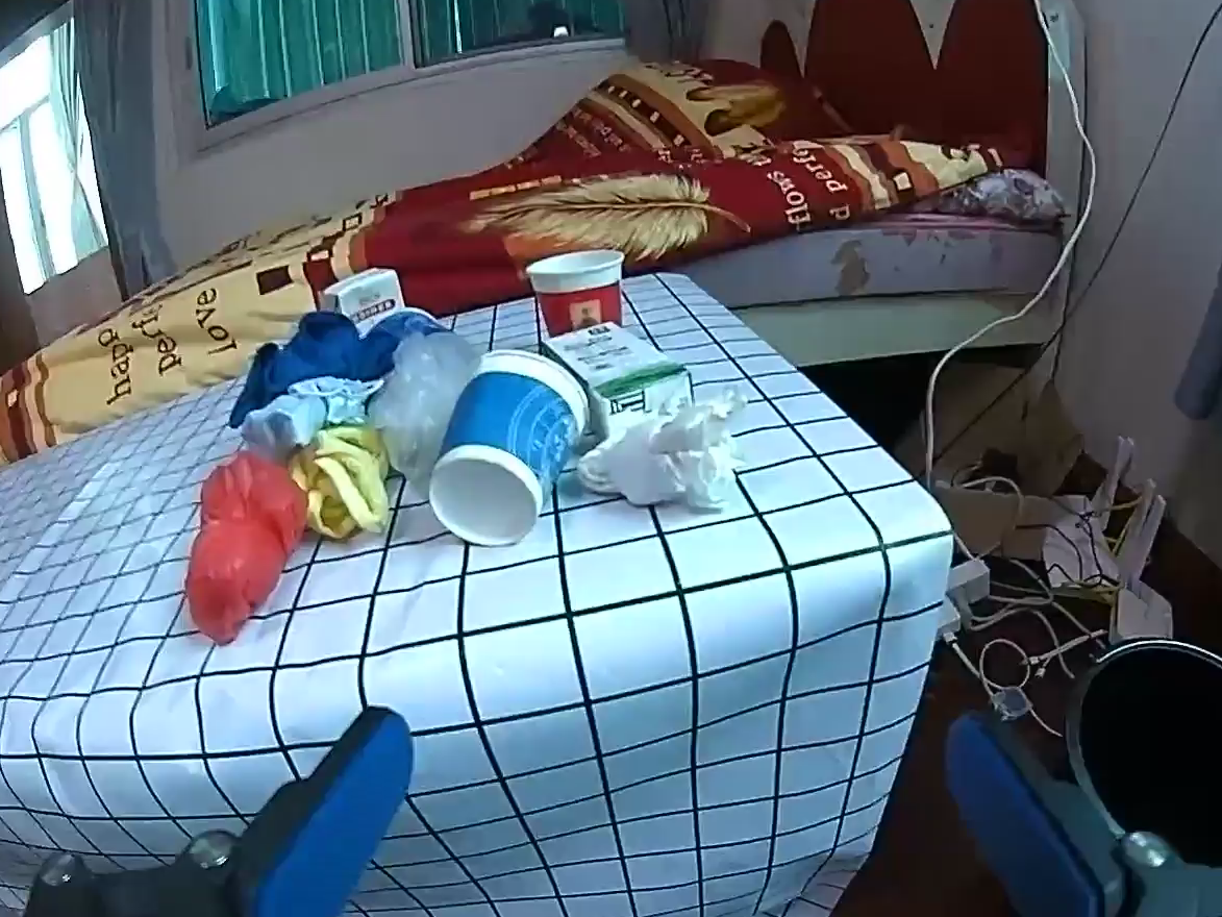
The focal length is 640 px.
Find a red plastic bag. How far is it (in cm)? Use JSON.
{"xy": [249, 499], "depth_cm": 26.5}
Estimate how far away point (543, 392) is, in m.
0.309
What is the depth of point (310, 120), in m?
1.548
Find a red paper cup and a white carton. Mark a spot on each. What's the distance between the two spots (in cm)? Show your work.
Red paper cup: at (578, 288), depth ≈ 42.2 cm
White carton: at (625, 376), depth ≈ 34.7 cm
Offset in the image plane ≈ 9.4 cm
Depth offset = 42.2 − 34.7 = 7.5 cm
Total distance = √(offset in the image plane² + depth offset²) = √(9.4² + 7.5²) = 12.0 cm
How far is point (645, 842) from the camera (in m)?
0.338
